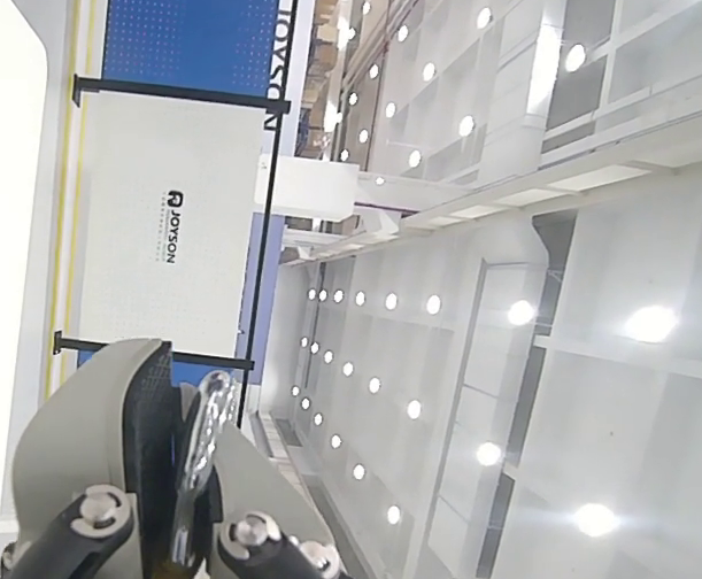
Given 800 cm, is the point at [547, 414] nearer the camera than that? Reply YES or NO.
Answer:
YES
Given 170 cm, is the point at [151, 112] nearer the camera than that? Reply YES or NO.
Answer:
NO
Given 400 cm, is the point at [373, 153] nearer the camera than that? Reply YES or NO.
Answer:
NO
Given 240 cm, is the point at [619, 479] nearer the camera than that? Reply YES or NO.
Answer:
NO
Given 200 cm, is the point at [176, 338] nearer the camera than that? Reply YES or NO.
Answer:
NO
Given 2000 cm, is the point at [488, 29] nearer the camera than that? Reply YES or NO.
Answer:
YES
